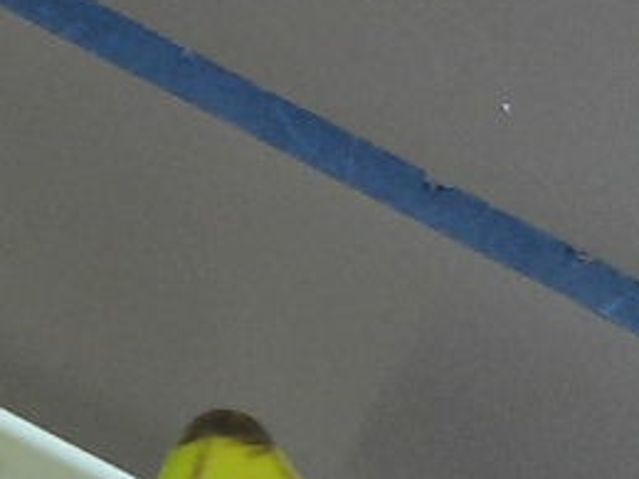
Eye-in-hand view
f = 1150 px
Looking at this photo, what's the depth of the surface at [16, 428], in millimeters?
191 mm.
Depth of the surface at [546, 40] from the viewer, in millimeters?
240 mm.
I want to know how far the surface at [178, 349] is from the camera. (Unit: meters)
0.209 m.
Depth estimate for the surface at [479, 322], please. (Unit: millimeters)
225 mm.
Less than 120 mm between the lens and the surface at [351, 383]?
No.
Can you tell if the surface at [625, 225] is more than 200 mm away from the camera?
Yes.
